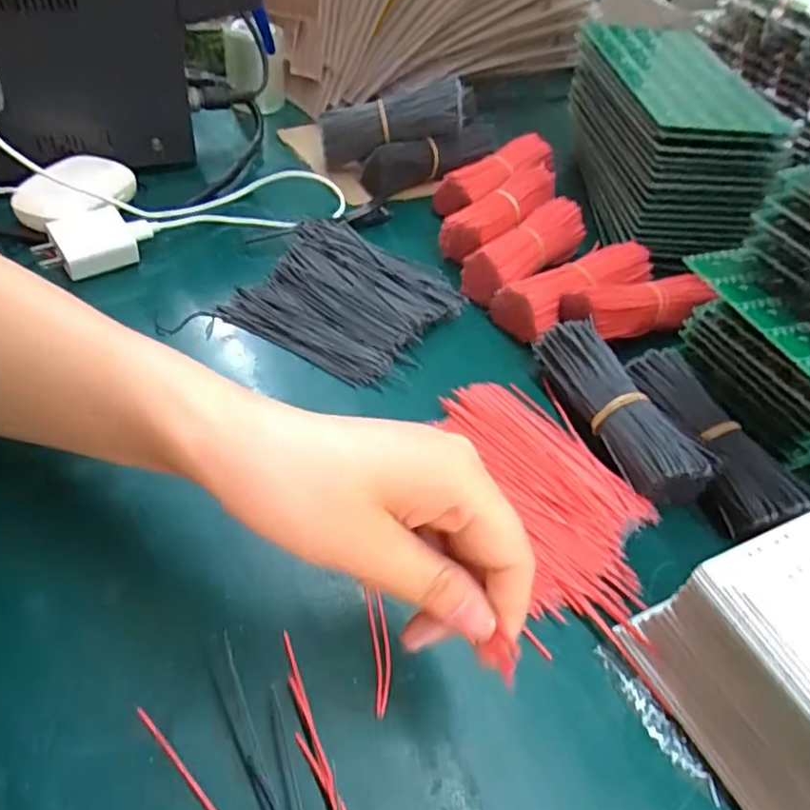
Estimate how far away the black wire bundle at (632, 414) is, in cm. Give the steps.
Endpoints: (544, 334), (694, 501)
True size ≈ 13.0 cm
Size in the image = √((694 - 544)² + (501 - 334)²) = 224 px
Focal length ≈ 590 px
Distance = focal length · true size / size in the image = 590 · 13.0 / 224 = 34.2 cm
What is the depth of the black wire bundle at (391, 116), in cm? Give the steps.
Endpoints: (321, 143), (464, 100)
True size ≈ 12.3 cm
Size in the image = √((464 - 321)² + (143 - 100)²) = 149 px
Distance = focal length · true size / size in the image = 590 · 12.3 / 149 = 48.7 cm
